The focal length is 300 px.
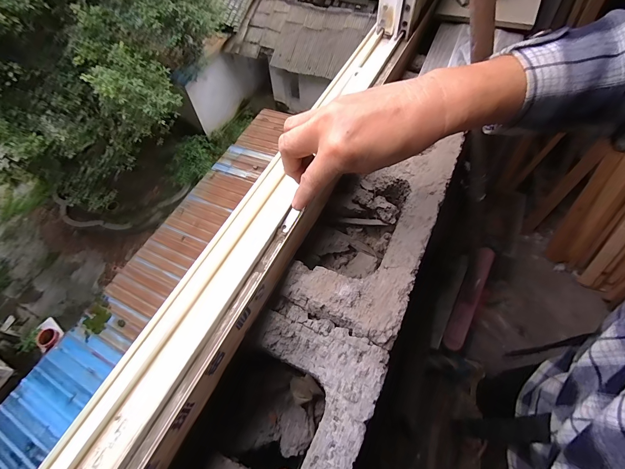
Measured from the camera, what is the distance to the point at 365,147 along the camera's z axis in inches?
8.50

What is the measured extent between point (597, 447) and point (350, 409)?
17.2 centimetres

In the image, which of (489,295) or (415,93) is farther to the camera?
(489,295)

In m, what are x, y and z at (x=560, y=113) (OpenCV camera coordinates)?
(0.199, -0.098, 0.244)

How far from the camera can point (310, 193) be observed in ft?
0.841

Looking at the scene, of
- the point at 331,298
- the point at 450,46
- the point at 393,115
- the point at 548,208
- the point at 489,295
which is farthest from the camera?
the point at 548,208

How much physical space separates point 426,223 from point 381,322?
0.387 feet

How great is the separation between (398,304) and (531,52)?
8.82 inches

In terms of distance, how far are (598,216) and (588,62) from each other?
1.459 meters

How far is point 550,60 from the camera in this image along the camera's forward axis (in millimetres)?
225

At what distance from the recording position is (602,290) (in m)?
1.374

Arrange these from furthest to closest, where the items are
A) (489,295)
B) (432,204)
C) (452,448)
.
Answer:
(489,295), (452,448), (432,204)

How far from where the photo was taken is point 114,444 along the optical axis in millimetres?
212

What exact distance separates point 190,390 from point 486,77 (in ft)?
1.016

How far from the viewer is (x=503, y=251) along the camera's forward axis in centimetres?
96.0

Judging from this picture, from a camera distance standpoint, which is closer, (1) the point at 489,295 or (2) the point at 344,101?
(2) the point at 344,101

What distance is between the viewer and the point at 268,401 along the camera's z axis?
0.360m

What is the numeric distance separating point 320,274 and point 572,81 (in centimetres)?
24.9

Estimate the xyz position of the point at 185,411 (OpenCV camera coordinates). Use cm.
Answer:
(-9.0, 12.6, 21.5)

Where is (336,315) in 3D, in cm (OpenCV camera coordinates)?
(2.1, 7.1, 26.6)

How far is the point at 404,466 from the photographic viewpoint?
74.3 cm

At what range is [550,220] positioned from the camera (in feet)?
4.870
